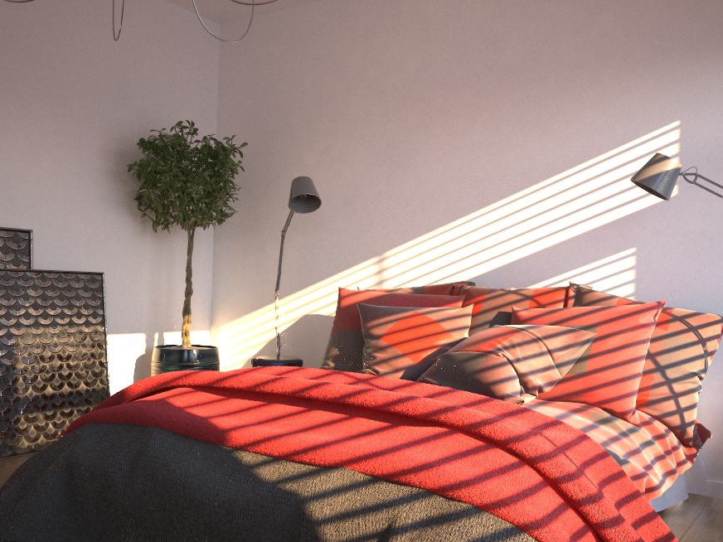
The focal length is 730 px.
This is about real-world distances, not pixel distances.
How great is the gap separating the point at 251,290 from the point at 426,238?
1.48 metres

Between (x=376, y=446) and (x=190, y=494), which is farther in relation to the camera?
(x=190, y=494)

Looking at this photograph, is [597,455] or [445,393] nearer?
[597,455]

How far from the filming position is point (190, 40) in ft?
17.5

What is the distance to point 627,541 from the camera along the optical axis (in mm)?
1833

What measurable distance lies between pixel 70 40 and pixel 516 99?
8.92 ft

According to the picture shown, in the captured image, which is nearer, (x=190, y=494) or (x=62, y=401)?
(x=190, y=494)

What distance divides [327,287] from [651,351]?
2262mm

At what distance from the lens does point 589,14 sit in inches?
157

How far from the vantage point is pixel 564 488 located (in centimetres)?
193

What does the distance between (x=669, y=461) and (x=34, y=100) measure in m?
3.89

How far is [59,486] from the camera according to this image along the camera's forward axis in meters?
2.55

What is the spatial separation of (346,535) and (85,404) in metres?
2.91

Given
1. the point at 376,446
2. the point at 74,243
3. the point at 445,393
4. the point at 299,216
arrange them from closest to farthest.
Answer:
1. the point at 376,446
2. the point at 445,393
3. the point at 74,243
4. the point at 299,216

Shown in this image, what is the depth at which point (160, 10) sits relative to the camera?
512cm

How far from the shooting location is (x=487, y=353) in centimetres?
309

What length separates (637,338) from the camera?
316 cm

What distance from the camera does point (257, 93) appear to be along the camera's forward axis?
210 inches

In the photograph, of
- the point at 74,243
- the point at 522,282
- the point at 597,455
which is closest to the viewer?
the point at 597,455

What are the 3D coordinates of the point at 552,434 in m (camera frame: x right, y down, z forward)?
(0.57, 0.49, 2.17)

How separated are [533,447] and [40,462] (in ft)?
5.85

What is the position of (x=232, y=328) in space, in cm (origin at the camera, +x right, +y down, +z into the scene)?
(-95, 42, 540)

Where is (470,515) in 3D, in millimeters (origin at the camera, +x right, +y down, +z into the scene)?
(274, 613, 1818)
